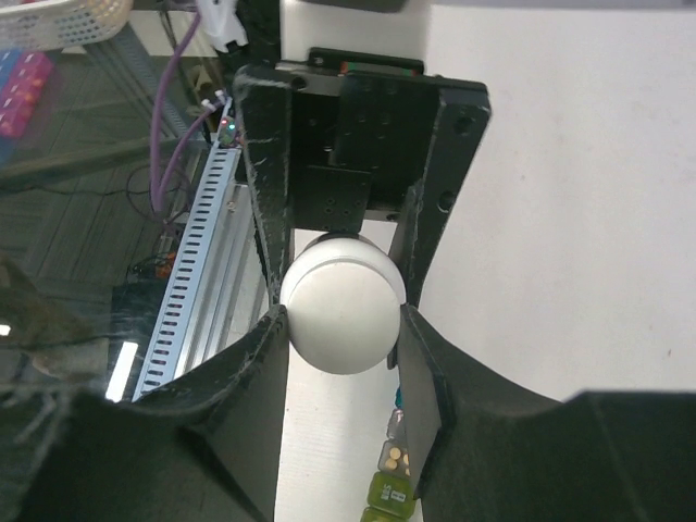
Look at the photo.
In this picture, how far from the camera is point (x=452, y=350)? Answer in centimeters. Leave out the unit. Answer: 10.1
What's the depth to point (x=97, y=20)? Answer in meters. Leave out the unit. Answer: 0.629
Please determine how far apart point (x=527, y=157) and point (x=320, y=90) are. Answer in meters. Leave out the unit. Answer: 0.405
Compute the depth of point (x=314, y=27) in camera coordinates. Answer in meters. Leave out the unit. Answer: 0.166
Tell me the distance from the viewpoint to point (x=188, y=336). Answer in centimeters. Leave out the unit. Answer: 46.7
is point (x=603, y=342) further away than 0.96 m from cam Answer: nope
